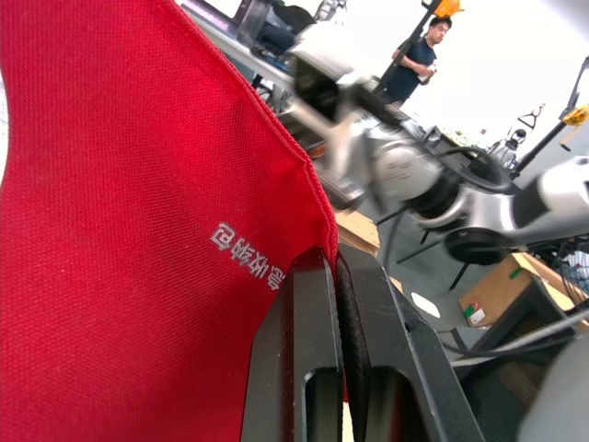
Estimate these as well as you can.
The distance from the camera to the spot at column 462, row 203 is 35.3 cm.
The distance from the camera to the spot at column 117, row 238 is 9.1 cm.
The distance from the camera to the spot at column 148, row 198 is 9.2 cm.
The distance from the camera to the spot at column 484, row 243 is 36.5 cm.
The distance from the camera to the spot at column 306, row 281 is 7.5 cm.
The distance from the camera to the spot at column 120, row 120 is 8.7 cm.
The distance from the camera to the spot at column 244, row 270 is 10.3 cm.
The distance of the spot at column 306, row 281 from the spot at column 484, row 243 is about 34.5 cm.
